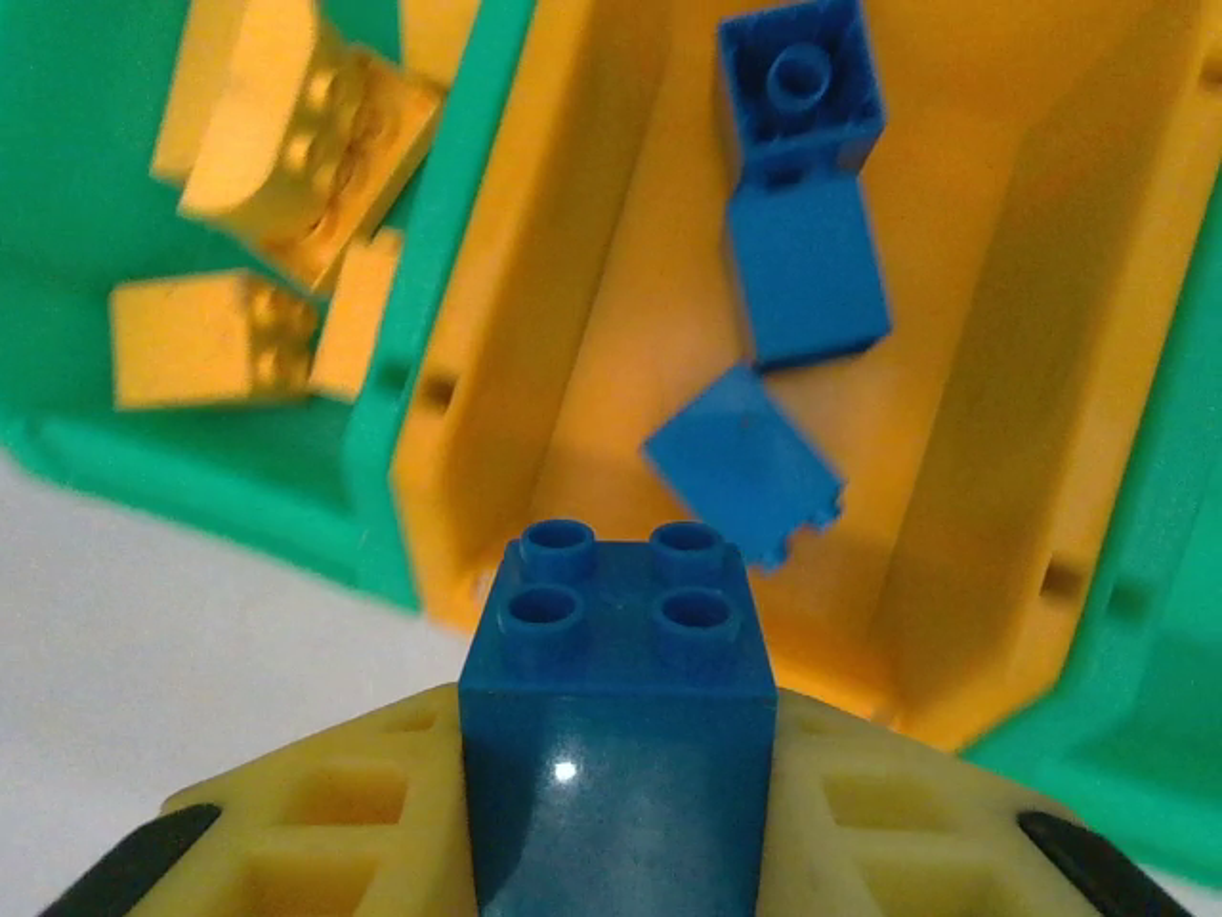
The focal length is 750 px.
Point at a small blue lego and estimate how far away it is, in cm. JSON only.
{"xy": [812, 295], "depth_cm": 17.1}
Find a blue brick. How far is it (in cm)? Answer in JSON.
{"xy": [617, 692], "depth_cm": 7.3}
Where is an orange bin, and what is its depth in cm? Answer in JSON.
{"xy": [1041, 170], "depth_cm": 17.6}
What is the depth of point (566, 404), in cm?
21.0
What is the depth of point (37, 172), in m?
0.172
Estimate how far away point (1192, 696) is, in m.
0.190
